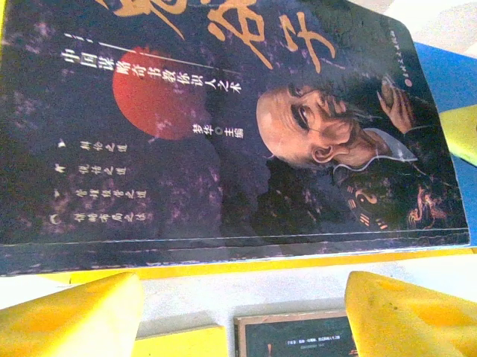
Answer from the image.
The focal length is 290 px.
Along the gripper's axis, how far is the portrait book at (224, 126) ahead of the jaws? Report lengths in cm. A rough figure will do.
5 centimetres
to point at the portrait book at (224, 126) how must the gripper move in left right and up down
Report lengths in cm. A rough figure will do.
1 centimetre left; 4 centimetres up
